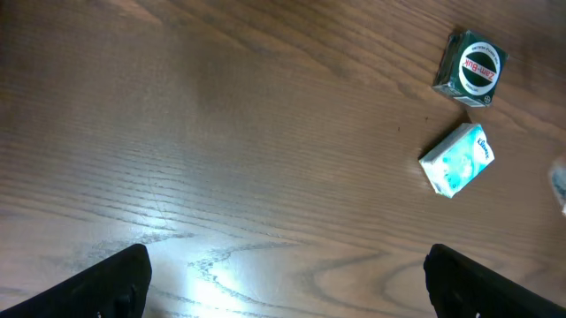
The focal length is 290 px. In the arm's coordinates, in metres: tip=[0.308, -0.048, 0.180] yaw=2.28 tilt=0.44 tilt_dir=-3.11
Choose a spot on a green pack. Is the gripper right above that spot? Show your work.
Green pack: at (472, 63)
Spot straight below the gripper: (227, 171)
Gap right in the image ≈ 0.256 m
Gap up in the image ≈ 0.114 m
Image right, in the arm's axes = (cos(yaw), sin(yaw)) = (cos(2.28), sin(2.28)) = (-0.651, 0.759)
Image up, in the arm's axes = (-sin(yaw), cos(yaw)) = (-0.759, -0.651)
Move = gap right × image right + gap up × image up = 0.256 × (-0.651, 0.759) + 0.114 × (-0.759, -0.651) = (-0.253, 0.120) m
New position = tip + move = (0.308, -0.048) + (-0.253, 0.120) = (0.055, 0.072) m
Distance to move = √((-0.253)² + 0.120²) = 0.280 m
Lined up (within 0.02 m)? 0.280 ≥ 0.02, so no
